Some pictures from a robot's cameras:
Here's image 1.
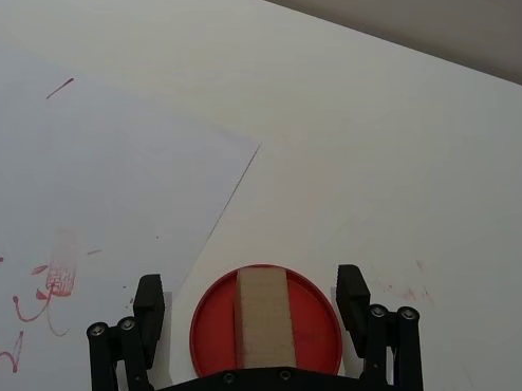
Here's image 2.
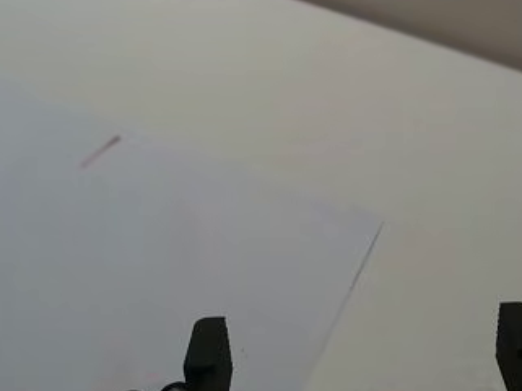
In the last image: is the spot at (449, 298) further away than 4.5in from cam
Yes
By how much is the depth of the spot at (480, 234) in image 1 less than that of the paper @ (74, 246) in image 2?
1.6in
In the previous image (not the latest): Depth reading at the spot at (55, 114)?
9.6in
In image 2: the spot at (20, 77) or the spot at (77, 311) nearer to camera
The spot at (77, 311)
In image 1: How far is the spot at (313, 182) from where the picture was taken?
9.5in
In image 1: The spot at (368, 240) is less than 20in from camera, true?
Yes
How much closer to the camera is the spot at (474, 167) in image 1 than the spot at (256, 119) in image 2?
2.6in
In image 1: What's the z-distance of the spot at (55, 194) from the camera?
8.4in
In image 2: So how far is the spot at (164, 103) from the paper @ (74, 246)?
3.6in
